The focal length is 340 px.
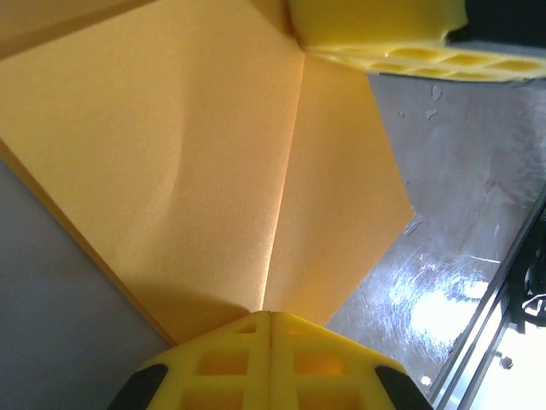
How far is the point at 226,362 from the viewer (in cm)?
7.2

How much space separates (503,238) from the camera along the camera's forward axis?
23.7 cm

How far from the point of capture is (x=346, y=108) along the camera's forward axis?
0.349ft

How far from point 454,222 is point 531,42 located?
132 mm

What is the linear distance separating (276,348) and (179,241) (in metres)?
0.031

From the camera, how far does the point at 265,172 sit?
8.7 cm

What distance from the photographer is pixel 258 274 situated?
0.089 m

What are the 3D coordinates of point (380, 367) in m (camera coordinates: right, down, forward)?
(0.021, 0.030, 0.063)

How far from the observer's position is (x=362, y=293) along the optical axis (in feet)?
0.414

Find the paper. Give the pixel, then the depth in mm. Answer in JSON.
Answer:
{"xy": [196, 154], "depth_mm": 73}

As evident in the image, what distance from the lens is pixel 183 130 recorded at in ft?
0.231

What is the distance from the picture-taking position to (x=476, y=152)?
18.5cm

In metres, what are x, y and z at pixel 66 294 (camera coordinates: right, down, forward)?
(-0.037, 0.016, 0.062)

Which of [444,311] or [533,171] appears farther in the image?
[533,171]

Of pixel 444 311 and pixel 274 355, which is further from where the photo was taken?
pixel 444 311

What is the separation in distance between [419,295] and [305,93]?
115 mm

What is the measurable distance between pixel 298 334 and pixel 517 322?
0.949 feet

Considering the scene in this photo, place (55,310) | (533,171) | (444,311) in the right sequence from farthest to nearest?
(533,171) > (444,311) > (55,310)
